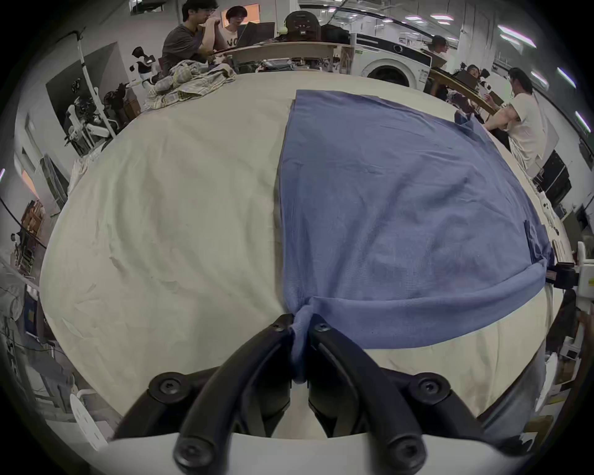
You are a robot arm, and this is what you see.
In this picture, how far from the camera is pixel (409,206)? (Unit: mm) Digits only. 154
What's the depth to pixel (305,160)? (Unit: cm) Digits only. 18.6
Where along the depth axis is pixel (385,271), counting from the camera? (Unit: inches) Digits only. 5.0
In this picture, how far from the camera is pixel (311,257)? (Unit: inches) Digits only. 5.3
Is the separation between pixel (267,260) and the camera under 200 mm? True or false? True
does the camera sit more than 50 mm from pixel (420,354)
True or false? True
